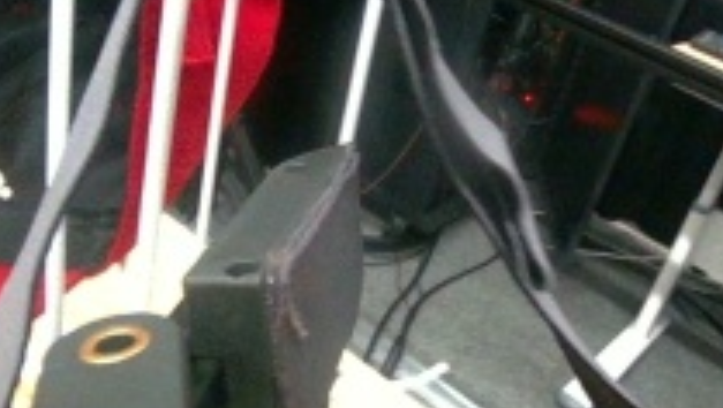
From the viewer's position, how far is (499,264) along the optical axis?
6.272 feet

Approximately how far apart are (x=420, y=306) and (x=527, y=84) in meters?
0.72

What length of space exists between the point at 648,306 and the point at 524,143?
1.935ft

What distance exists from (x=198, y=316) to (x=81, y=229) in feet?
0.93

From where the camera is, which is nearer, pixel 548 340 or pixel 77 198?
pixel 77 198

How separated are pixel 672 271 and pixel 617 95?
416 millimetres

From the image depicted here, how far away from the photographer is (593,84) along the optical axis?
1.83 metres

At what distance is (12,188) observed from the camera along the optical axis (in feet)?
1.20

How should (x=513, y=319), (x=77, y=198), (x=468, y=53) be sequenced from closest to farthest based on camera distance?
1. (x=77, y=198)
2. (x=468, y=53)
3. (x=513, y=319)

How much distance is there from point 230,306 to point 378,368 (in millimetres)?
1468

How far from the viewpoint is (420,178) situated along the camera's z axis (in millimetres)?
1774

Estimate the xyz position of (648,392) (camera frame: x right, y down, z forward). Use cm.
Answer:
(63.3, 41.9, 159.8)

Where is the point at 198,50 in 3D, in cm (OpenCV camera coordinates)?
(-6.5, -6.4, 32.3)

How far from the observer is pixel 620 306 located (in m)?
1.86

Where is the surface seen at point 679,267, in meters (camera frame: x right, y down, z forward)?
(0.709, 0.145, 1.595)

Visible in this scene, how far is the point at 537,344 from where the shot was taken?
167.1cm

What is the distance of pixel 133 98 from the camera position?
1.223 feet

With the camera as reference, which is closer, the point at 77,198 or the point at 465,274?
the point at 77,198

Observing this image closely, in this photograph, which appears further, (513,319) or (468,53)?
(513,319)

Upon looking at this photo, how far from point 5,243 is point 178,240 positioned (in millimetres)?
318

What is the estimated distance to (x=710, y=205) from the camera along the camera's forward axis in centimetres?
151.9

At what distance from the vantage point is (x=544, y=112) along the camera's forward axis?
6.724 ft

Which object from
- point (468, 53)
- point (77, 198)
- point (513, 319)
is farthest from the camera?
point (513, 319)
